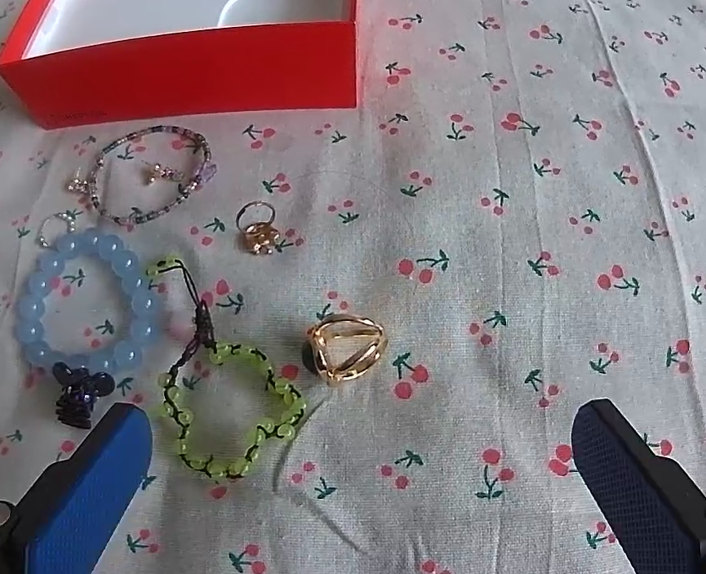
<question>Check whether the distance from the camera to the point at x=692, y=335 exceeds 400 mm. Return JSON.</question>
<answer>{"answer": false}</answer>
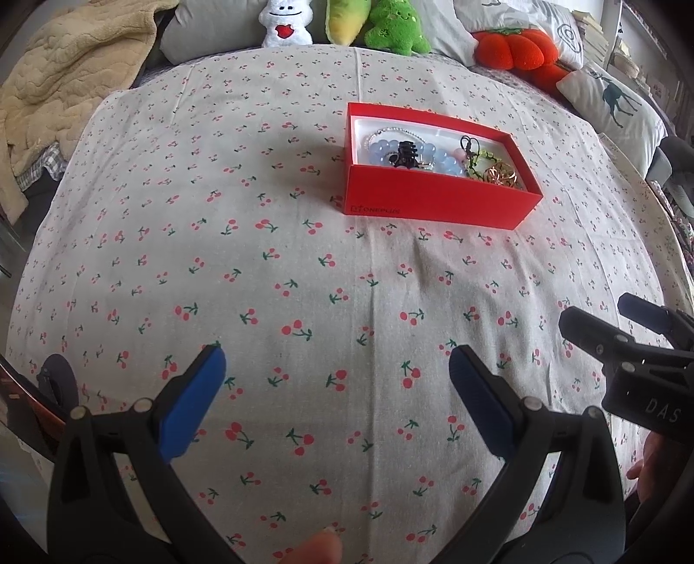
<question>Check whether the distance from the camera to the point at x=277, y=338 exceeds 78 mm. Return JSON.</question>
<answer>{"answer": true}</answer>
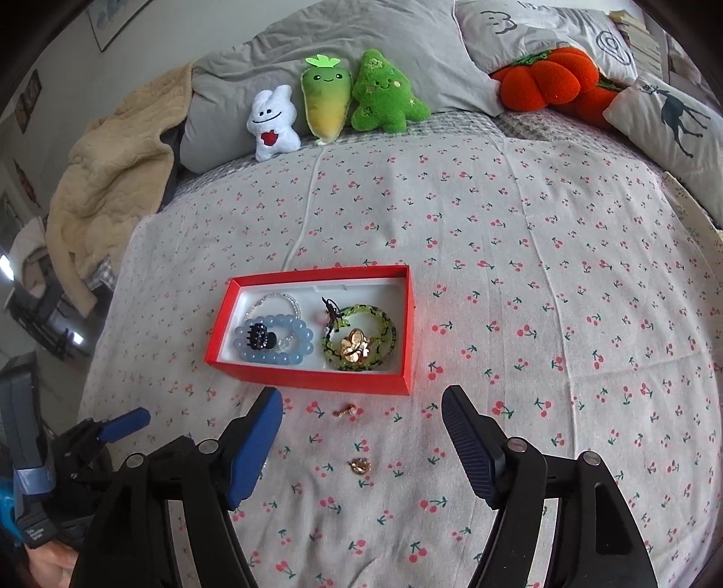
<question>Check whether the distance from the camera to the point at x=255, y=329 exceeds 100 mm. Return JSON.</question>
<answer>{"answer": true}</answer>
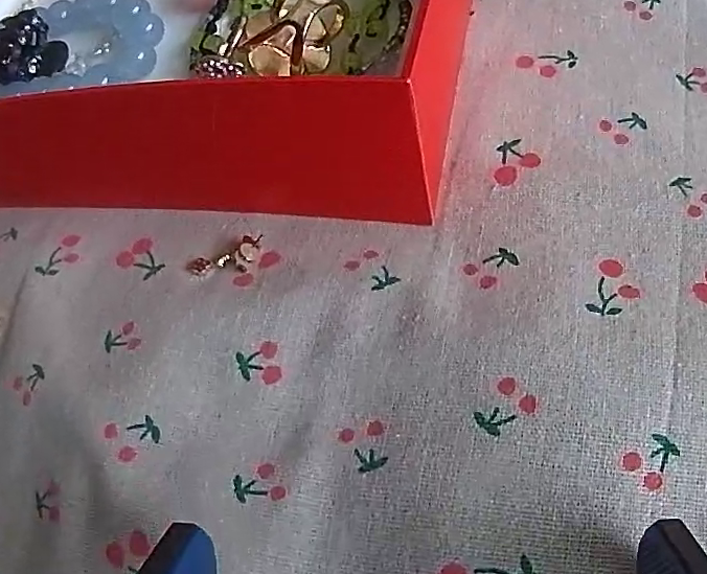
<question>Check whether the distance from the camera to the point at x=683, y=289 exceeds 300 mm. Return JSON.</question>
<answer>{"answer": false}</answer>
